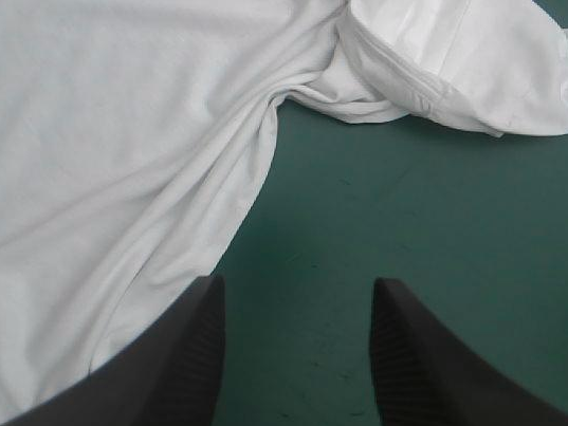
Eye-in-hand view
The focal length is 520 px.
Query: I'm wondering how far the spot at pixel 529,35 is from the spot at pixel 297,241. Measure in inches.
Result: 7.6 in
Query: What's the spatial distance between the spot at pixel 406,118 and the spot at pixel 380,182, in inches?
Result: 1.7 in
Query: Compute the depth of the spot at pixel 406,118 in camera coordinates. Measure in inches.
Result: 12.9 in
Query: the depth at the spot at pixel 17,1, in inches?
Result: 12.3 in
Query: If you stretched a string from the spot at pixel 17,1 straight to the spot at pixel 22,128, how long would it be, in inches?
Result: 3.0 in
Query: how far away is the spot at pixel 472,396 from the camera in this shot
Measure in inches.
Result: 3.0 in
